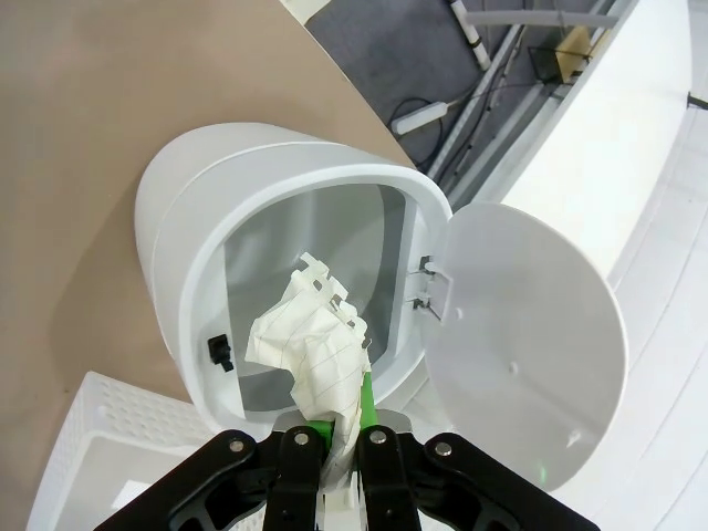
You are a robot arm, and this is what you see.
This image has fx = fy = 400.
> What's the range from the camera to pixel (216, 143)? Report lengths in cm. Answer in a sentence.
Seen from the camera, pixel (216, 143) lies at a depth of 17.5 cm.
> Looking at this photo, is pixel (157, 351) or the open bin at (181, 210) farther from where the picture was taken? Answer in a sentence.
From the camera's viewpoint, the farther of pixel (157, 351) and the open bin at (181, 210) is pixel (157, 351).
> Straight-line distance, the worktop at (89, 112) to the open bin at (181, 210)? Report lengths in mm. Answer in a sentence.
The estimated distance from the open bin at (181, 210) to the worktop at (89, 112) is 116 mm.
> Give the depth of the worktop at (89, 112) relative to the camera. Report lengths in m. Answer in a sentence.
From the viewpoint of this photo, the worktop at (89, 112) is 0.179 m away.
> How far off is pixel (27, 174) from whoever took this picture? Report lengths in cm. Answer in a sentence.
Relative to the camera, pixel (27, 174) sits at a depth of 17.0 cm.
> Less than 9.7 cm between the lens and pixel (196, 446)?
no
